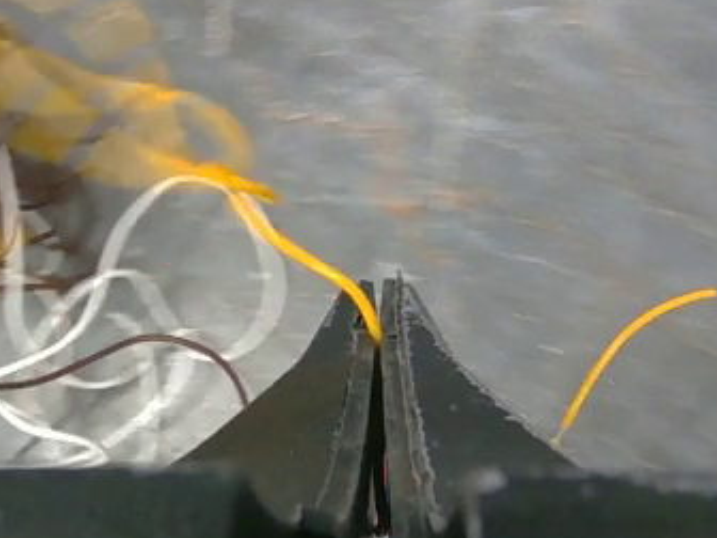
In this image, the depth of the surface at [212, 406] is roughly 0.27 m.
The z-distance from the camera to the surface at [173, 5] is 0.30 m.
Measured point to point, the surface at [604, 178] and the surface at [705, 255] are 0.04 m apart.
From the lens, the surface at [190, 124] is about 0.29 m away.
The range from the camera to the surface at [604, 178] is 0.27 m.
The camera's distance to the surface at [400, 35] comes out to 0.29 m.
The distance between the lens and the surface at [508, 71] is 0.28 m.
